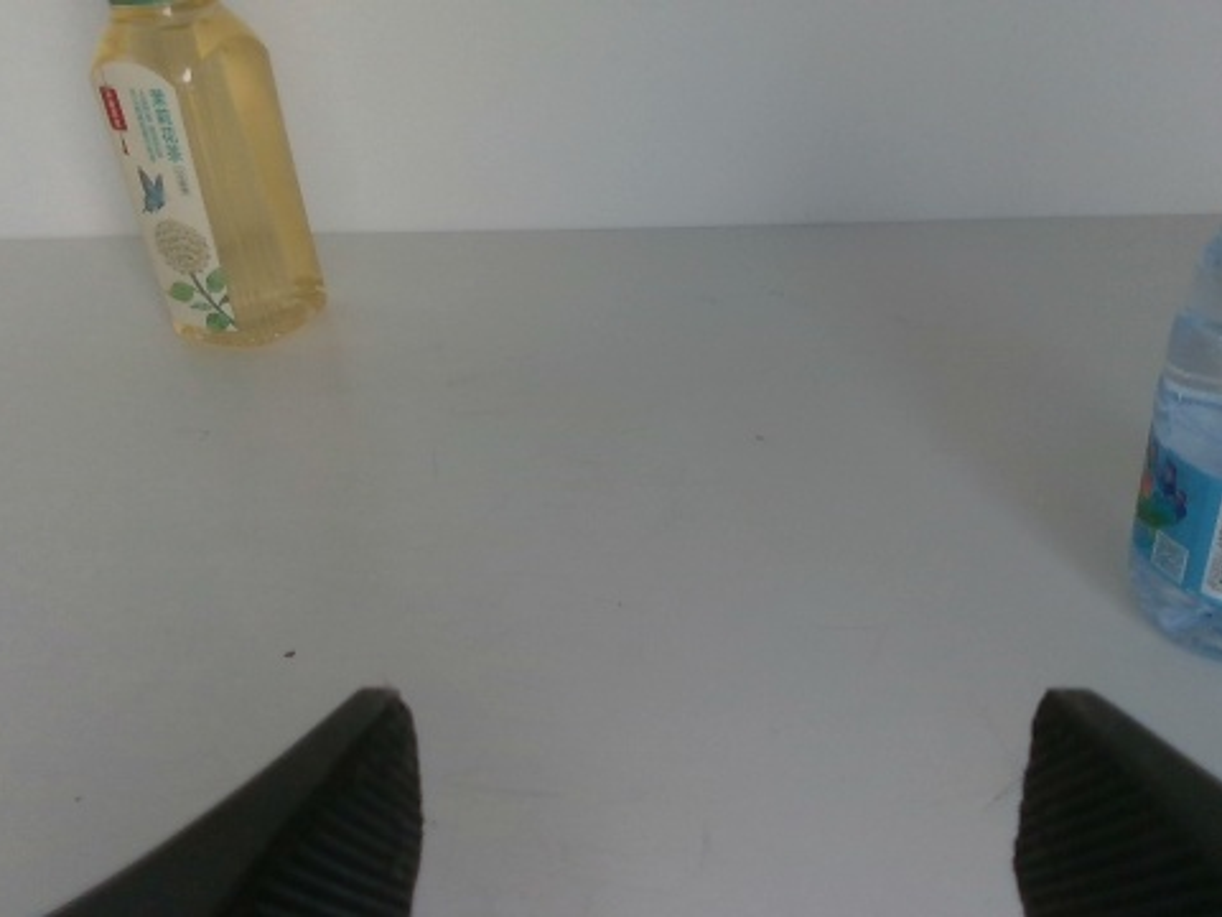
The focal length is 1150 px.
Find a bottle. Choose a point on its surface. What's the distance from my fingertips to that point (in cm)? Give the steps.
Where the fingertips would meet: at (726, 762), depth: about 11.9 cm
Bottle: at (184, 80), depth: about 46.8 cm
Ahead = object depth - fingertip depth = 46.8 - 11.9 = 34.9 cm
Right of the fingertips: about -20.0 cm
Down from the fingertips: about -18.3 cm
Straight-line distance = sqrt(ahead^2 + right^2 + down^2) = sqrt(34.9^2 + (-20.0)^2 + (-18.3)^2) = 44.2 cm
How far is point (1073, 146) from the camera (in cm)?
58.2
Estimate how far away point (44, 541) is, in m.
0.414
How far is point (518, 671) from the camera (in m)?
0.346
